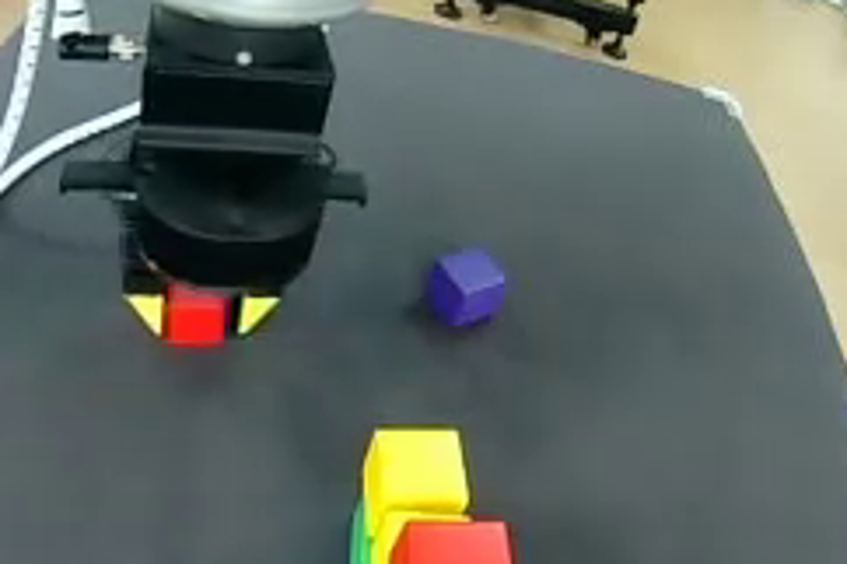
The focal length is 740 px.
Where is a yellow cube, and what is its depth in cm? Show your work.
Location: (411, 471)
Endpoints: (365, 485), (462, 471)
Size in the image = sqrt((462 - 365)^2 + (485 - 471)^2) = 98 px
Real size: about 3.5 cm
Depth = focal length * real size / size in the image = 740 * 3.5 / 98 = 26.4 cm
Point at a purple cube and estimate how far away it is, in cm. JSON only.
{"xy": [467, 285], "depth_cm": 39.6}
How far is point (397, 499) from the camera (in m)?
0.248
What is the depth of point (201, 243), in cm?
24.0
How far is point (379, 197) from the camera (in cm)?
47.3
